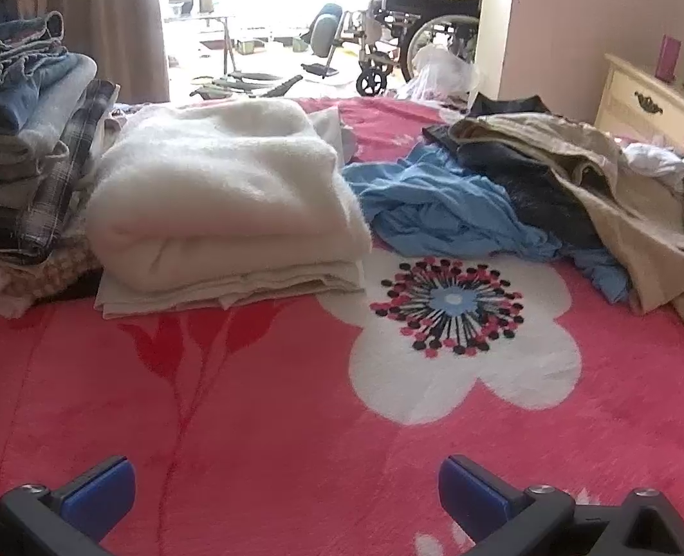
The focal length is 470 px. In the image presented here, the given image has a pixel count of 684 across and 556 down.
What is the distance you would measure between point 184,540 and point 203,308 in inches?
7.66

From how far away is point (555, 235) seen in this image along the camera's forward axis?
46.1 cm

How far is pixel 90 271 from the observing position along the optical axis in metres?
0.39

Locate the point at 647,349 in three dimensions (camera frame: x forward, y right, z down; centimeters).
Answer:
(38.8, 28.8, 5.4)

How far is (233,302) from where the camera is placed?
0.39 m

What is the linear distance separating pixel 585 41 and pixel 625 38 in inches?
6.79

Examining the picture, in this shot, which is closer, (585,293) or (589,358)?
(589,358)

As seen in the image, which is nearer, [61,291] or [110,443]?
[110,443]

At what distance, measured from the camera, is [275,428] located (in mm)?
301

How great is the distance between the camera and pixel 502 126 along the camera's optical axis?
541 millimetres

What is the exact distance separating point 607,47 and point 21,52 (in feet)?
6.00

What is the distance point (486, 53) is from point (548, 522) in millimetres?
1944

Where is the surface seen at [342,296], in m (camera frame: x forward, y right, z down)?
(0.404, 0.001, 0.016)

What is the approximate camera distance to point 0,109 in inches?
10.74

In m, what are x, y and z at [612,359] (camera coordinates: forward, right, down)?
(0.373, 0.237, 0.061)

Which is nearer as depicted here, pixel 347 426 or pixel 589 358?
pixel 347 426

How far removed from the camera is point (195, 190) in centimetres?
33.9

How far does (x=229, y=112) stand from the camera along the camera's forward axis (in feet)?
1.71

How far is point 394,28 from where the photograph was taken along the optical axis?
198.2 centimetres

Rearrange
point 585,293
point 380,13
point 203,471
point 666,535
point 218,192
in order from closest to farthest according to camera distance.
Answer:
1. point 666,535
2. point 203,471
3. point 218,192
4. point 585,293
5. point 380,13

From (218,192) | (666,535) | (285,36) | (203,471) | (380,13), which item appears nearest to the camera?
(666,535)

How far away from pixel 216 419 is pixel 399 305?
0.18 metres

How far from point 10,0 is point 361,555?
1687 mm
